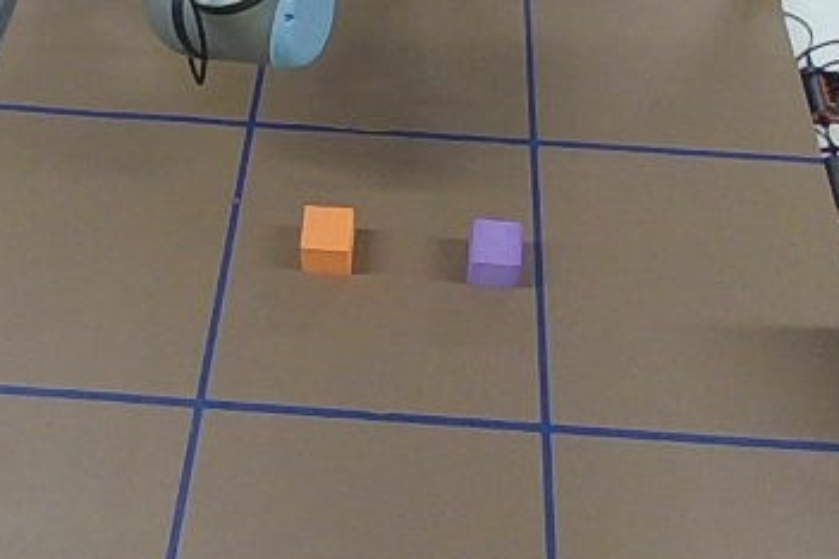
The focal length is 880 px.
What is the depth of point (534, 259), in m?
1.125
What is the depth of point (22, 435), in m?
0.995
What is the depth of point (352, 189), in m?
1.183
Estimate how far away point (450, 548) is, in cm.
93.0
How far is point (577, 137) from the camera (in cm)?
123.7
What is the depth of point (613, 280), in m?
1.109
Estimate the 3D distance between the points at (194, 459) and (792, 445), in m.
0.667
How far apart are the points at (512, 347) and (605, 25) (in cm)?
56.1
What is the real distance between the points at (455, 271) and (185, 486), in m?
0.406
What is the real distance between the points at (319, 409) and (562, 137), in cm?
51.1
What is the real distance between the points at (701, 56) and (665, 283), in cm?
39.7
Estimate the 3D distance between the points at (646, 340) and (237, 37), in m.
0.604
